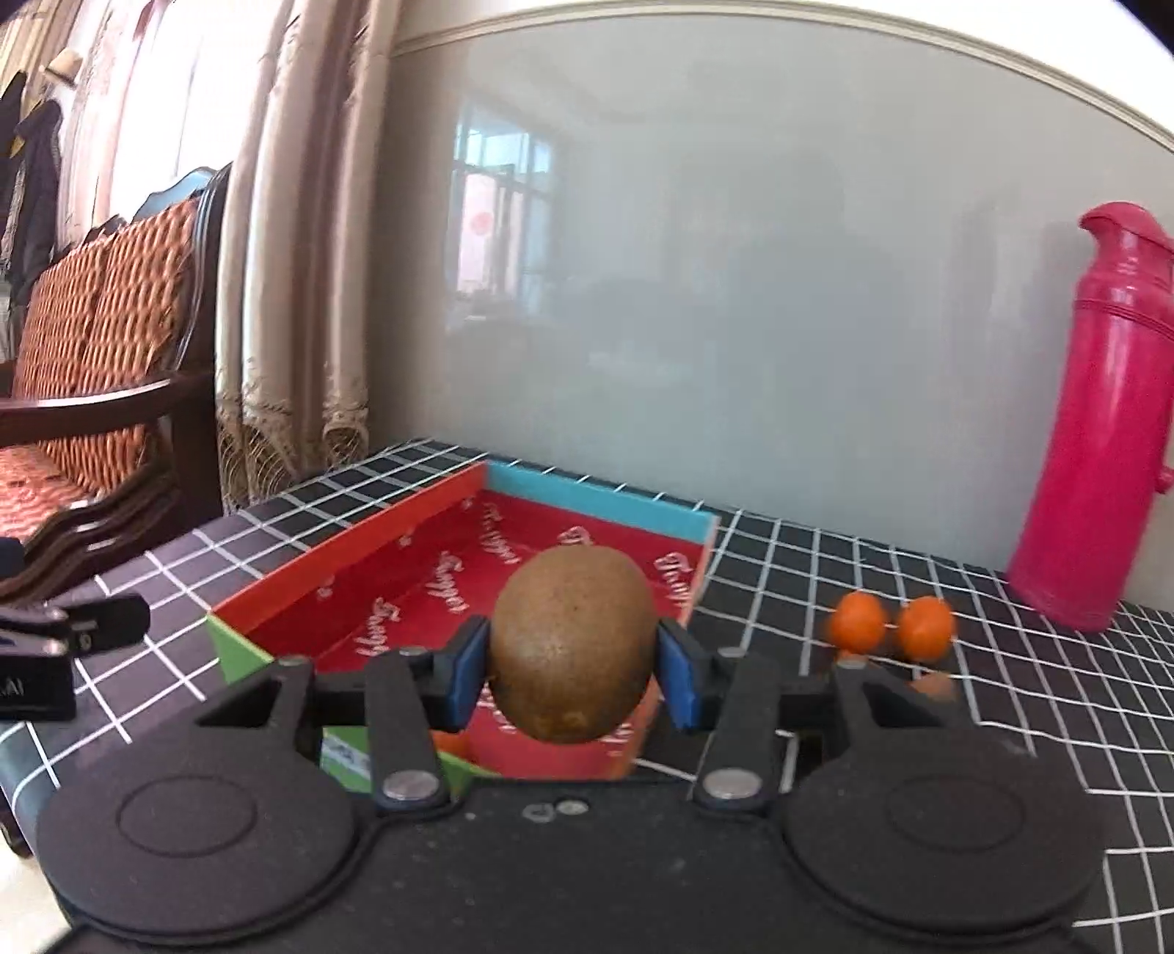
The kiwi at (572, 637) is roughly 38 mm across.
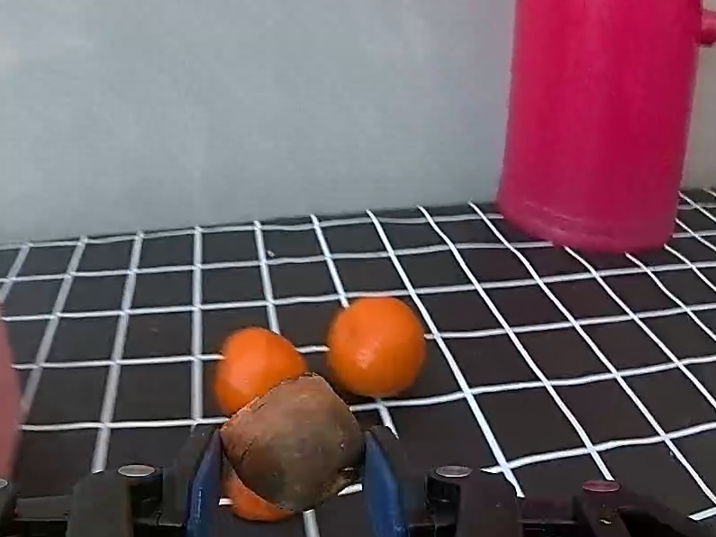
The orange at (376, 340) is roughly 41 mm across.
